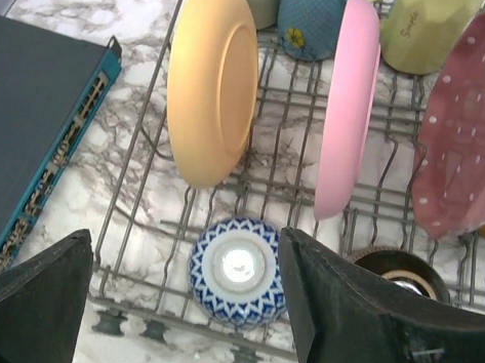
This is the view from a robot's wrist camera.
- Ignoring left-right and up-down, how far ahead of the fingers along the tool axis is the blue patterned bowl @ column 235, row 282? I need it in centimeters. A rough figure will do.
- Approx. 9 cm
- Ignoring left-right and up-down, how far ahead of the fingers along the tool axis is the brown bowl @ column 397, row 266? I need it in centimeters. A rough figure will do.
- Approx. 9 cm
- Ignoring left-right and up-down, how far ahead of the fingers along the tool axis is the pale yellow plate @ column 214, row 62? I need it in centimeters. A rough figure will do.
- Approx. 20 cm
- Ignoring left-right and up-down, how far ahead of the fingers along the tool axis is the white-dotted pink plate @ column 472, row 151? I need it in centimeters. A rough figure will do.
- Approx. 15 cm
- How far across, left or right, is the white-dotted pink plate @ column 472, row 151 from the jaws? I need it in centimeters. A rough figure will do.
- Right: 23 cm
- what's the side-to-side gap from the fingers to the brown bowl @ column 397, row 266
I need it in centimeters. A rough figure will do.
- Right: 18 cm
- Exercise: find the lateral displacement from the fingertips to the blue patterned bowl @ column 235, row 282. I need it in centimeters. A rough figure will do.
- Right: 4 cm
- Is the pale yellow plate @ column 214, row 62 to the gripper's left or to its right?
- Right
